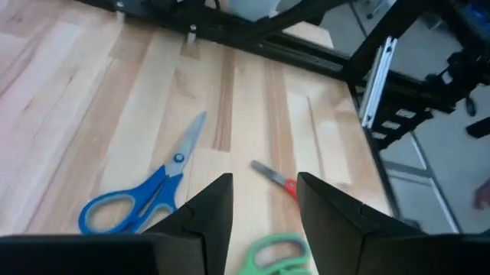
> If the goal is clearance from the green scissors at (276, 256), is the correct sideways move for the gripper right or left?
left
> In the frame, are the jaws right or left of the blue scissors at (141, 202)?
right
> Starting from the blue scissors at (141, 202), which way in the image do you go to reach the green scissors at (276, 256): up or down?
down
